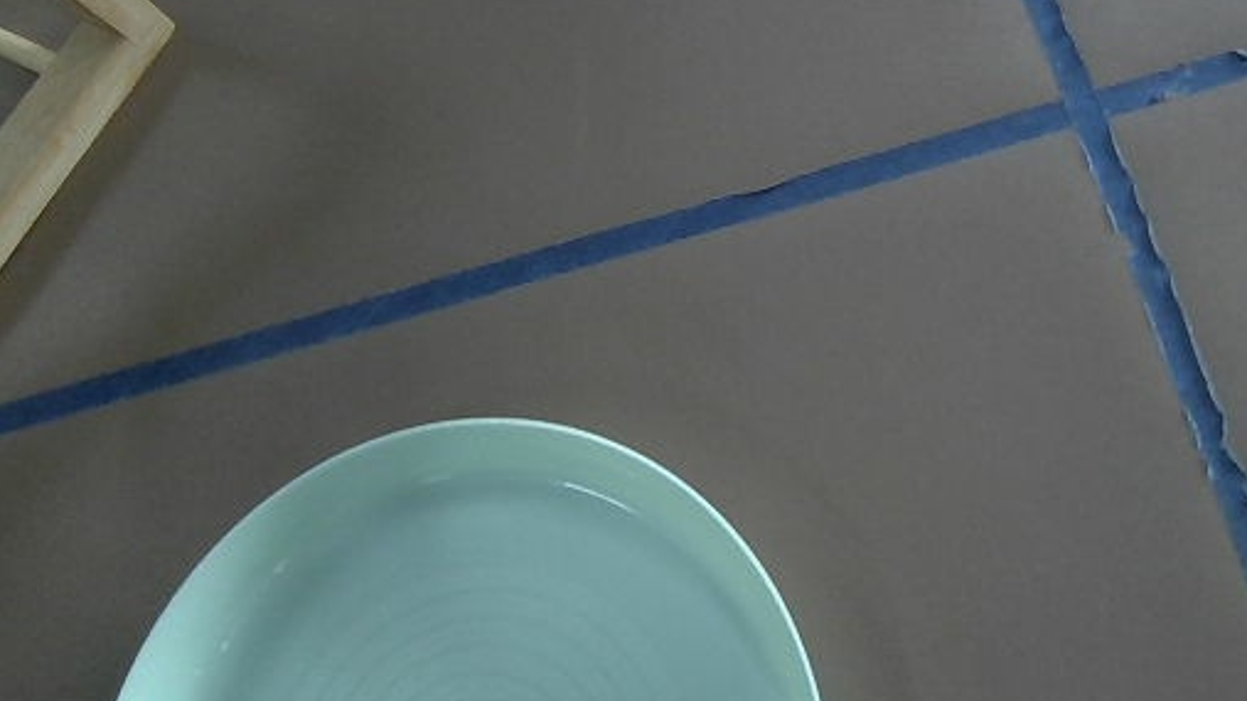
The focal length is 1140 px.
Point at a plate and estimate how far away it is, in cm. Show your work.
Pixel: (466, 677)
Edges: (143, 645), (803, 645)
Span in the image = 803 - 143 = 660 px
Actual span ~ 17.3 cm
Depth = focal length * actual span / span in the image = 1140 * 17.3 / 660 = 29.9 cm
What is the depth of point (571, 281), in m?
0.337
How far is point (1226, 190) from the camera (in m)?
0.317
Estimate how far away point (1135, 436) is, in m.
0.298
